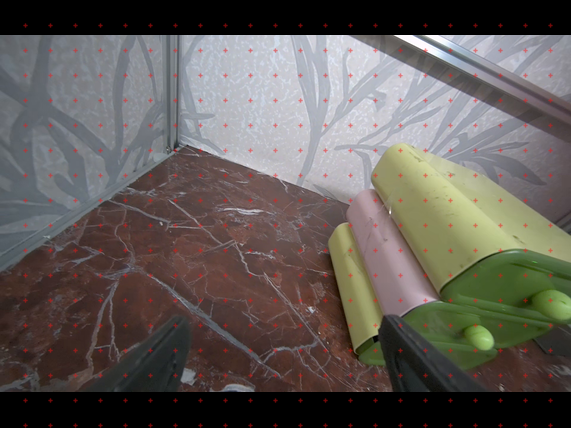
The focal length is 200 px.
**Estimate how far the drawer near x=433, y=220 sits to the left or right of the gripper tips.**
Close to 0.15 meters right.

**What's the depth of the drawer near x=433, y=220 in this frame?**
Depth: 0.20 meters.

